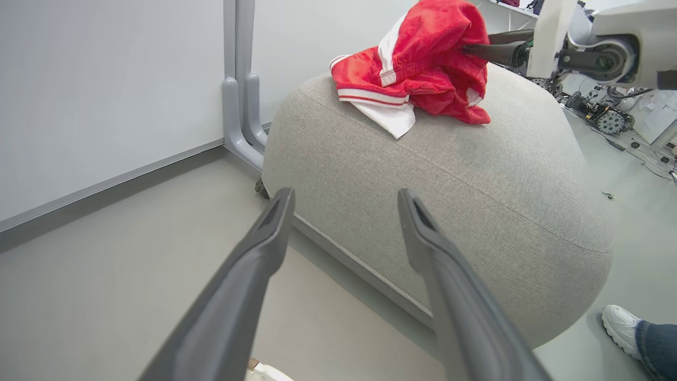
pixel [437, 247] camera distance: 7.7 centimeters
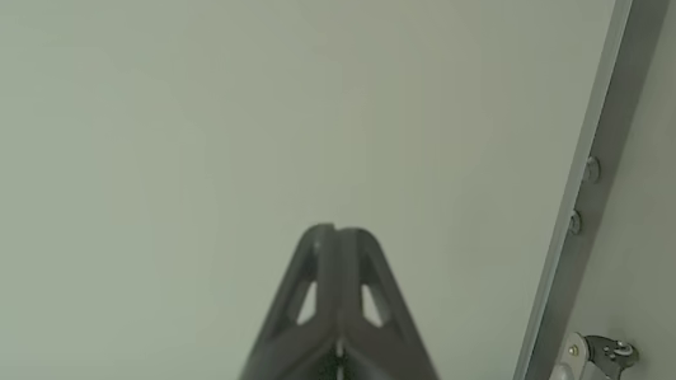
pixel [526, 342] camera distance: 97.7 centimeters
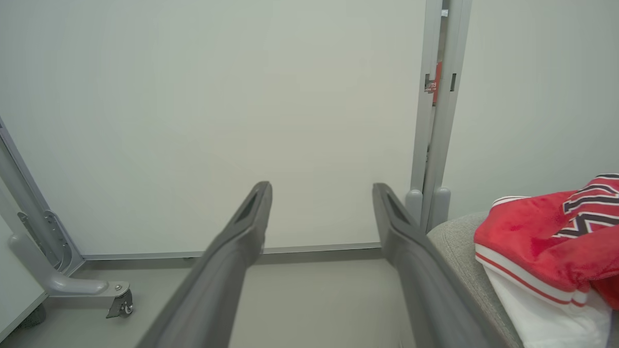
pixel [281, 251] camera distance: 69.4 centimeters
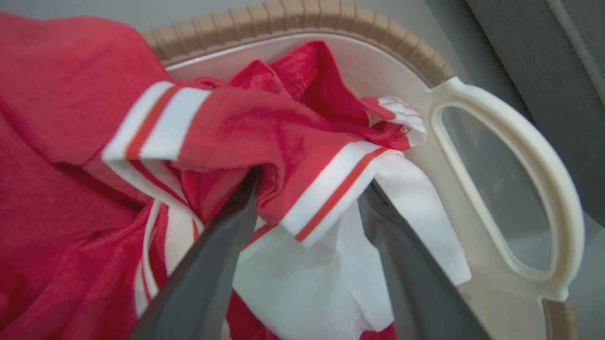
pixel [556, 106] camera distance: 23.9 centimeters
